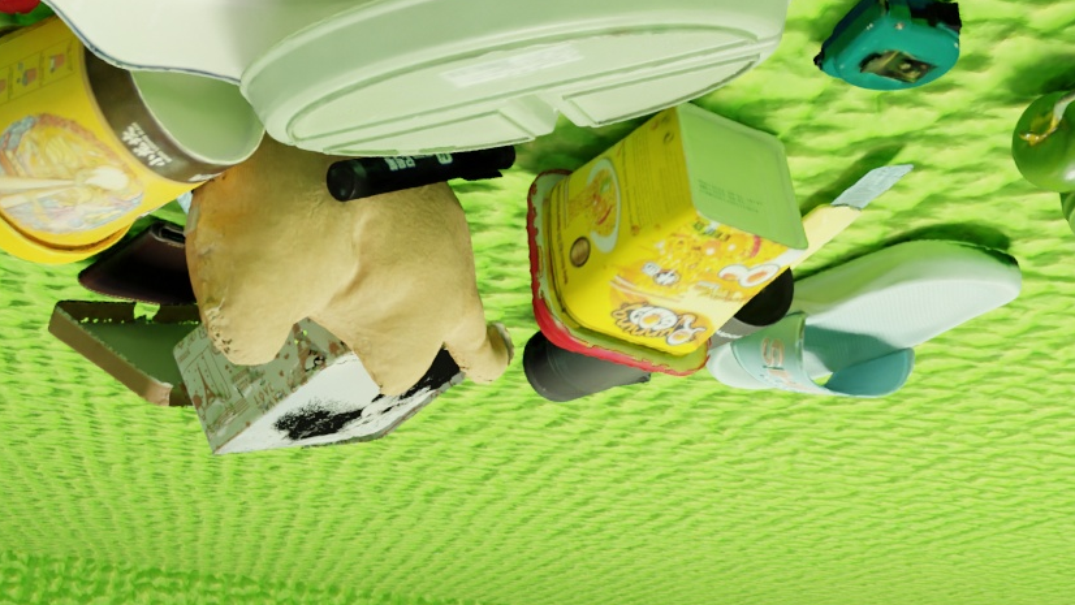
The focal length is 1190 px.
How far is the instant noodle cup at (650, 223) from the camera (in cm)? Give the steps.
Edge pixels: (527, 233), (806, 233)
Actual size parallel to the image plane ≈ 15.0 cm
Size in the image = 806 - 527 = 279 px
Depth = focal length · actual size / size in the image = 1190 · 15.0 / 279 = 64.0 cm
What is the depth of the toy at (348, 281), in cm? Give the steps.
Edge pixels: (188, 268), (503, 333)
Actual size parallel to the image plane ≈ 17.3 cm
Size in the image = √((503 - 188)² + (333 - 268)²) = 322 px
Depth = focal length · actual size / size in the image = 1190 · 17.3 / 322 = 63.9 cm
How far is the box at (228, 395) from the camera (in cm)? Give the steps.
Edge pixels: (48, 329), (465, 377)
Actual size parallel to the image plane ≈ 28.0 cm
Size in the image = √((465 - 48)² + (377 - 329)²) = 420 px
Depth = focal length · actual size / size in the image = 1190 · 28.0 / 420 = 79.3 cm
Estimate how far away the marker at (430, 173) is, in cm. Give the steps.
Edge pixels: (326, 183), (516, 154)
Actual size parallel to the image plane ≈ 9.9 cm
Size in the image = √((516 - 326)² + (183 - 154)²) = 192 px
Depth = focal length · actual size / size in the image = 1190 · 9.9 / 192 = 61.4 cm
